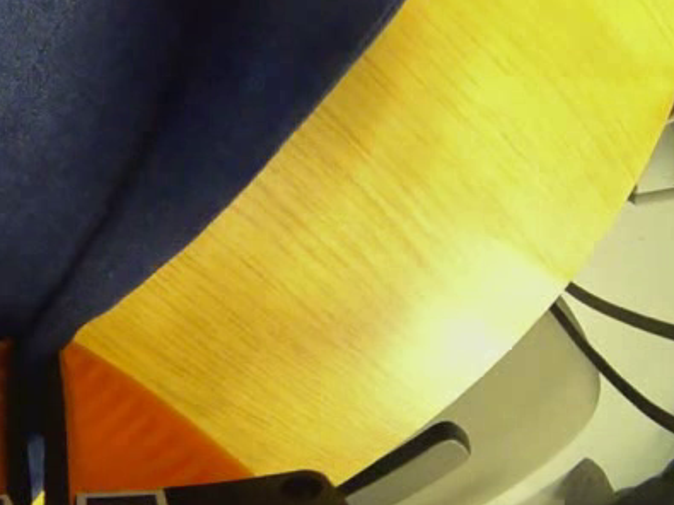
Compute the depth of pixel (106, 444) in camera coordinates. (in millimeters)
about 91 millimeters
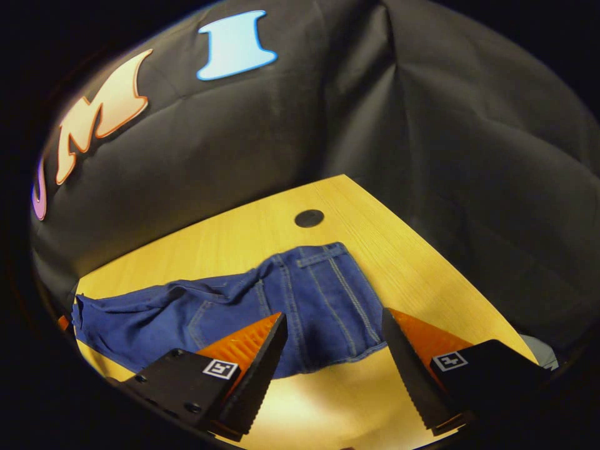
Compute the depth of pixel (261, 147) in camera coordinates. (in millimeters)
about 435 millimeters
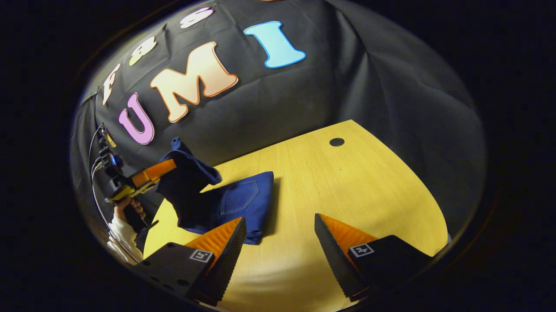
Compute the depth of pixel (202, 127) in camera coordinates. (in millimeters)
about 553 millimeters
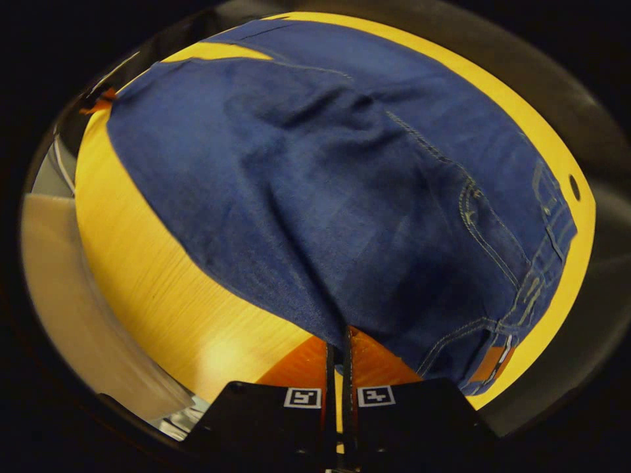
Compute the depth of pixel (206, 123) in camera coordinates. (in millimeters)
about 145 millimeters
